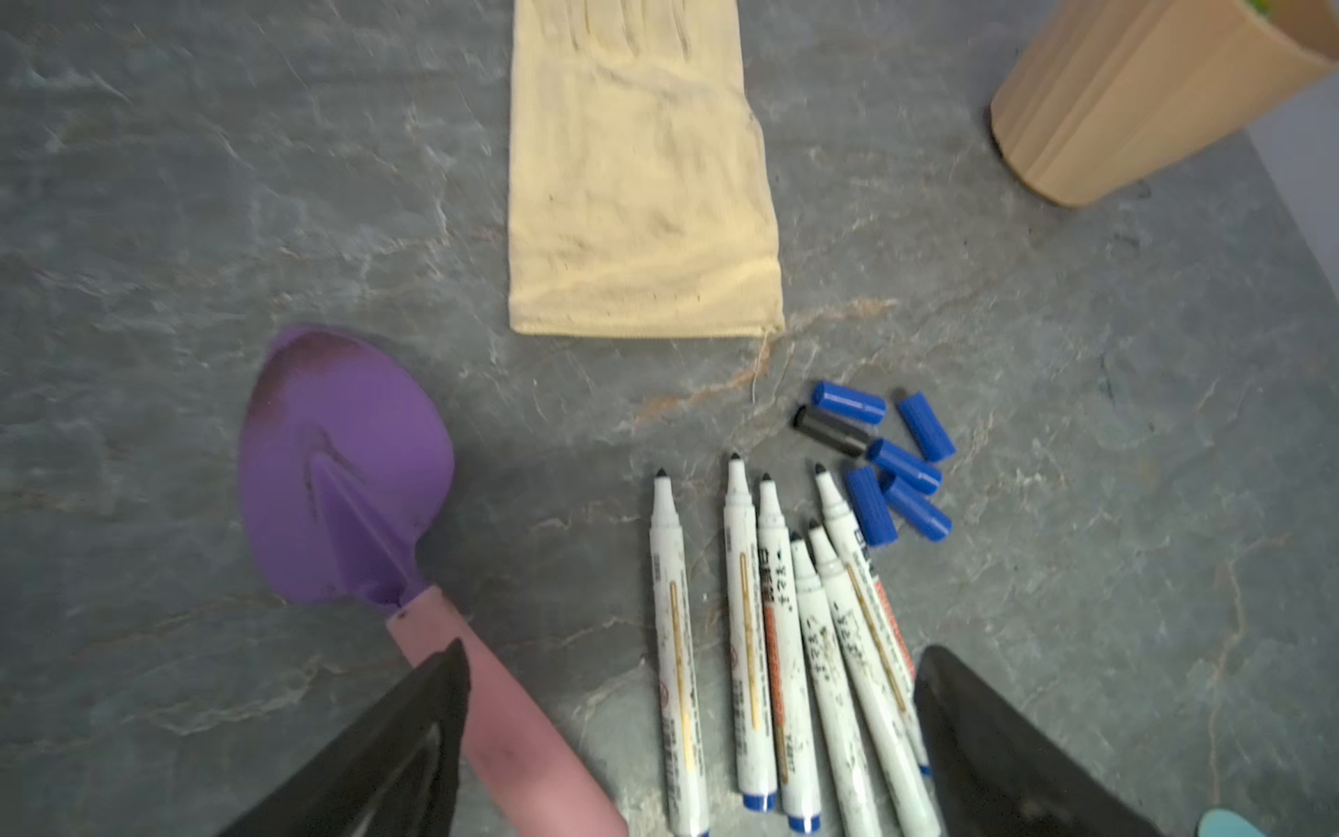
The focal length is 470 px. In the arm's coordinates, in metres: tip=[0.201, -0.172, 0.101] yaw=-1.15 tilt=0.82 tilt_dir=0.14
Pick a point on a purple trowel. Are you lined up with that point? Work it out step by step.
Purple trowel: pixel (340, 464)
Where the gripper would land if lowered straight down: (600, 633)
Error right in the image ≈ -0.090 m
Error up in the image ≈ 0.052 m
Image right, in the arm's axes = (cos(yaw), sin(yaw)) = (cos(-1.15), sin(-1.15)) = (0.408, -0.913)
Image up, in the arm's axes = (-sin(yaw), cos(yaw)) = (0.913, 0.408)
Move = error right × image right + error up × image up = -0.090 × (0.408, -0.913) + 0.052 × (0.913, 0.408) = (0.011, 0.103) m
Target = tip + move = (0.201, -0.172) + (0.011, 0.103) = (0.212, -0.069) m
Length of the move = √(0.011² + 0.103²) = 0.104 m
Lined up (within 0.02 m)? 0.104 ≥ 0.02, so no
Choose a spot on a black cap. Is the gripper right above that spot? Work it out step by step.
Black cap: pixel (834, 430)
Where the gripper would land if lowered straight down: (600, 633)
Error right in the image ≈ 0.105 m
Error up in the image ≈ 0.081 m
Image right, in the arm's axes = (cos(yaw), sin(yaw)) = (cos(-1.15), sin(-1.15)) = (0.408, -0.913)
Image up, in the arm's axes = (-sin(yaw), cos(yaw)) = (0.913, 0.408)
Move = error right × image right + error up × image up = 0.105 × (0.408, -0.913) + 0.081 × (0.913, 0.408) = (0.117, -0.063) m
Target = tip + move = (0.201, -0.172) + (0.117, -0.063) = (0.318, -0.235) m
Length of the move = √(0.117² + (-0.063)²) = 0.133 m
Lined up (within 0.02 m)? 0.133 ≥ 0.02, so no
